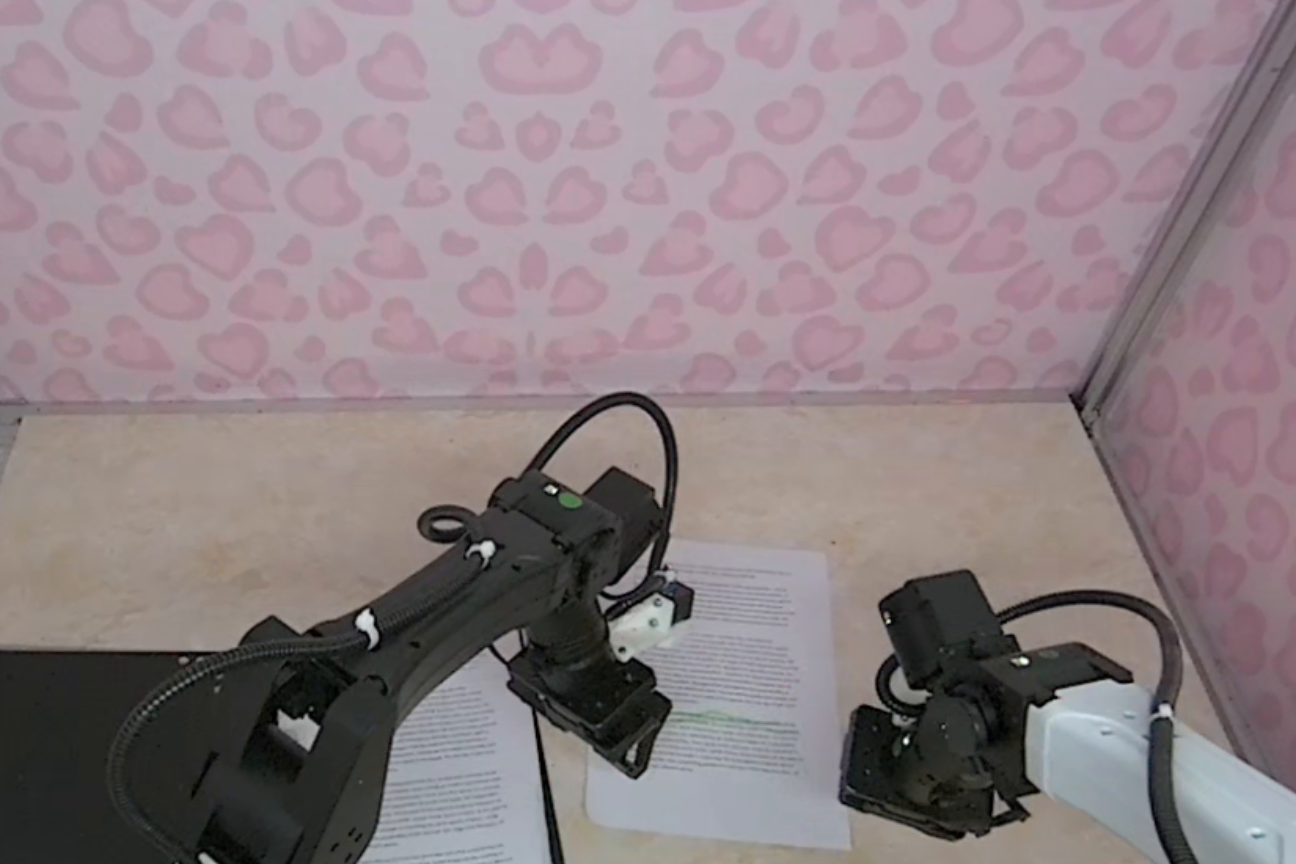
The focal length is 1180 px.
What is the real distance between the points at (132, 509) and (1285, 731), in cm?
106.1
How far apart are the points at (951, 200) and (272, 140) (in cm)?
62.2
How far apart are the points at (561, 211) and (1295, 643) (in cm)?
73.7
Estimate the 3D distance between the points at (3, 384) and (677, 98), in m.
0.741
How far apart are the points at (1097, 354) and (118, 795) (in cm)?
109.9
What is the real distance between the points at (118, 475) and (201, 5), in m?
0.465
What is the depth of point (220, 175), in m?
1.054
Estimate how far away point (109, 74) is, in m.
0.976
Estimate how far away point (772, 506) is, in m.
1.150
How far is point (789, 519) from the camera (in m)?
1.139
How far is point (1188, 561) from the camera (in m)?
1.139
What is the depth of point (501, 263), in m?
1.138
